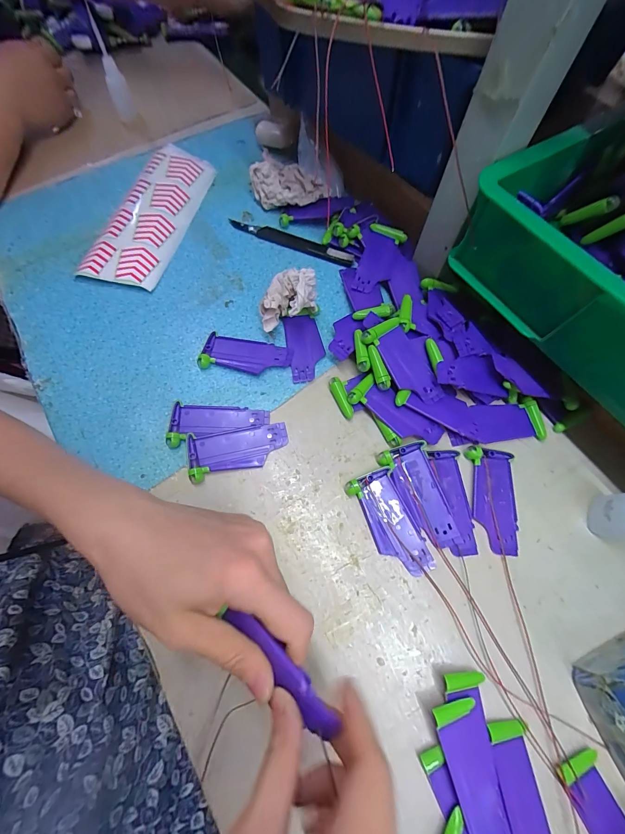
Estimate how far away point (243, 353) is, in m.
0.343
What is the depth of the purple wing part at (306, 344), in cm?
35.7
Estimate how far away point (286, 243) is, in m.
0.410
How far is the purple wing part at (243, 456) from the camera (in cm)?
31.0
